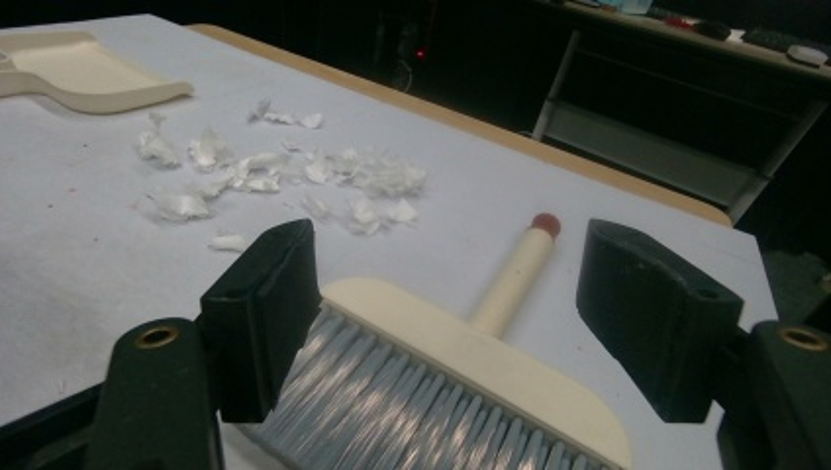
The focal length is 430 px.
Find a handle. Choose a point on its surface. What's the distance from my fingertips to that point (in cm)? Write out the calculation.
Where the fingertips would meet: pixel (448, 259), depth ≈ 11.2 cm
Handle: pixel (512, 284), depth ≈ 28.0 cm
Forward = object depth - fingertip depth = 28.0 - 11.2 = 16.8 cm
Right of the fingertips ≈ 5.5 cm
Down from the fingertips ≈ 2.6 cm
Total distance = sqrt(forward^2 + right^2 + down^2) = sqrt(16.8^2 + 5.5^2 + 2.6^2) = 17.9 cm
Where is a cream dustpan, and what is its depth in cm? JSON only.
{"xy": [59, 65], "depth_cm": 42.2}
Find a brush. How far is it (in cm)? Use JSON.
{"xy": [414, 394], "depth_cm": 19.7}
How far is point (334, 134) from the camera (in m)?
0.415
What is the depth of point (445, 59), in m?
1.894
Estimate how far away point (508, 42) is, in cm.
166.5
